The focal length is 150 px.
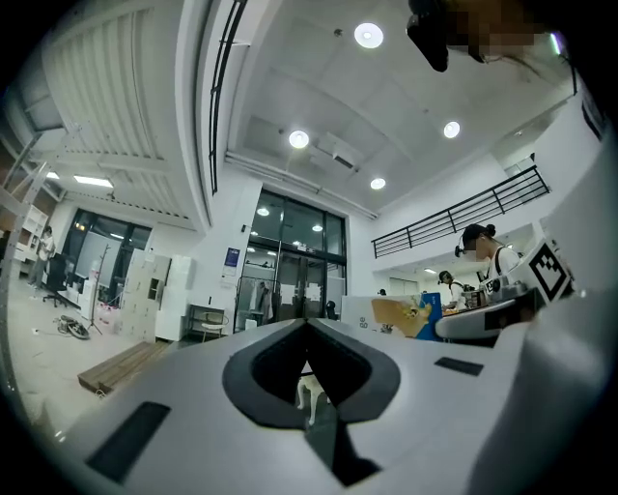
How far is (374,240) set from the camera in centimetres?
559.0

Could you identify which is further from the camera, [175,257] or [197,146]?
[175,257]

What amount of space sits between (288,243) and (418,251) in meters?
4.12

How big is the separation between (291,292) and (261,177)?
11.710 ft

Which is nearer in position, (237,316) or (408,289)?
(237,316)

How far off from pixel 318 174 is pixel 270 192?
1.89 m

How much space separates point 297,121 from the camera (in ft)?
11.11

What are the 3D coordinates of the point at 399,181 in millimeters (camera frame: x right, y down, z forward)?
(3700, -2656, 4817)

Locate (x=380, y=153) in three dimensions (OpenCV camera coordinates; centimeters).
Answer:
(255.3, -321.1, 403.8)

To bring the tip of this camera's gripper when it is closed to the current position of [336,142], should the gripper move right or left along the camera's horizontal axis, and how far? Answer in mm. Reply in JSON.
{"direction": "right", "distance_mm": 873}

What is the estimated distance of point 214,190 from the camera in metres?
3.29

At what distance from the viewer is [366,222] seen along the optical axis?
19.378ft

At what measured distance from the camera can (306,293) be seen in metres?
4.10

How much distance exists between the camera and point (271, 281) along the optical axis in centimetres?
366.8

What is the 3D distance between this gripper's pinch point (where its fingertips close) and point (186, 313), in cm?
319.8

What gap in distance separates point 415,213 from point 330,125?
4052 mm

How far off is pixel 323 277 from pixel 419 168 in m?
5.31

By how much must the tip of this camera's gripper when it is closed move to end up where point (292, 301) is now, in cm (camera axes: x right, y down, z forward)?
(-34.8, 137.0, 374.2)

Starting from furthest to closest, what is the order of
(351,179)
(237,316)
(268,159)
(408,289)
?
(408,289), (351,179), (268,159), (237,316)

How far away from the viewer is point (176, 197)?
2091 millimetres

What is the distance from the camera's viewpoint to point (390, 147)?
378.0cm

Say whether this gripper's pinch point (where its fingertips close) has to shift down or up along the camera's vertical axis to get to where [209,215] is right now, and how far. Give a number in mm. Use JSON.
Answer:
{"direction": "up", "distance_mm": 757}

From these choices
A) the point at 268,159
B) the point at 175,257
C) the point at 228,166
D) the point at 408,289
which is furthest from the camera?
the point at 408,289

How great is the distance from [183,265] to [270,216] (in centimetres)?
270.5

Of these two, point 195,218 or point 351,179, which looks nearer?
point 195,218

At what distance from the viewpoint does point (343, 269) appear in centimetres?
506.9

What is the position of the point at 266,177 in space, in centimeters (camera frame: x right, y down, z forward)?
(-121.2, -226.3, 424.9)
